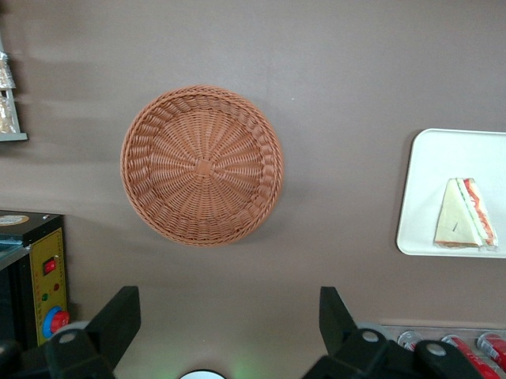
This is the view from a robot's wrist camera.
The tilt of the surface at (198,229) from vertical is 39°.
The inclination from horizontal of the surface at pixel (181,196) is 1°.
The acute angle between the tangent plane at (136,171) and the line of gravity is 34°.
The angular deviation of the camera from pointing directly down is 13°.
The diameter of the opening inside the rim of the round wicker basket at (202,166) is 0.275 meters.
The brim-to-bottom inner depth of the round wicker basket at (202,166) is 0.044 meters.
